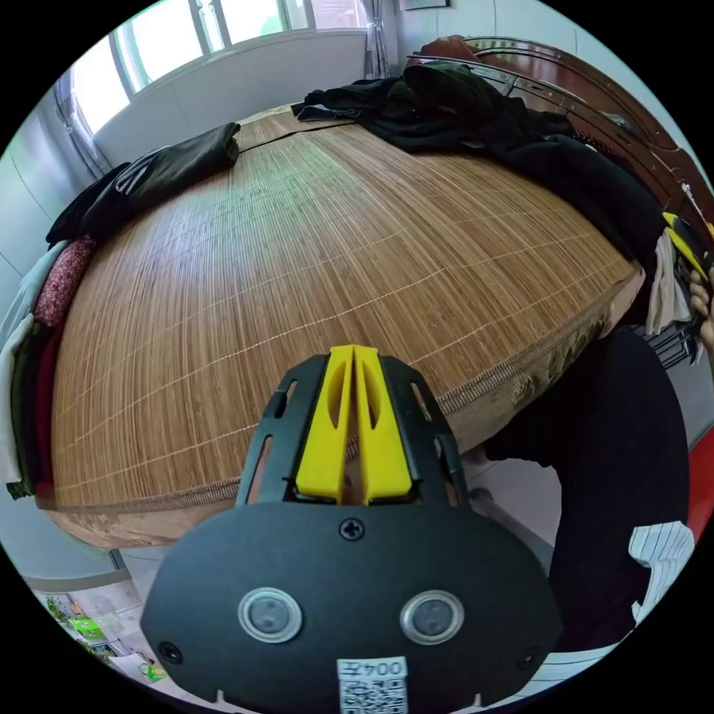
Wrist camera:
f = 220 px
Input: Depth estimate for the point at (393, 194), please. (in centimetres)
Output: 25.3 cm
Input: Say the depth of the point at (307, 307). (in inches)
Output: 7.4 in
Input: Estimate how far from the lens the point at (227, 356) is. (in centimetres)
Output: 17.5 cm
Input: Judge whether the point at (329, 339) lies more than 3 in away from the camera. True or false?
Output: True
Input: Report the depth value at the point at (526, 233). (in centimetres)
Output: 21.7 cm
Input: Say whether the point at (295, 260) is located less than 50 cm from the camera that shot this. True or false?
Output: True
